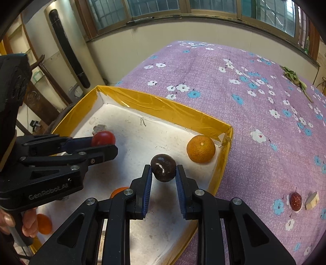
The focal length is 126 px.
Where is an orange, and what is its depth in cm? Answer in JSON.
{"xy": [200, 149], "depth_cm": 12.3}
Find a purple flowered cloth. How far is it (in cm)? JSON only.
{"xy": [254, 114], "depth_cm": 16.7}
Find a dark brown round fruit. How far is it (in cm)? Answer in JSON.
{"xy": [163, 167], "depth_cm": 11.0}
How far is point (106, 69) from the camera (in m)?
1.545
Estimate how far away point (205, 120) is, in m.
0.134
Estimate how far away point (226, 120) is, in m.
0.170
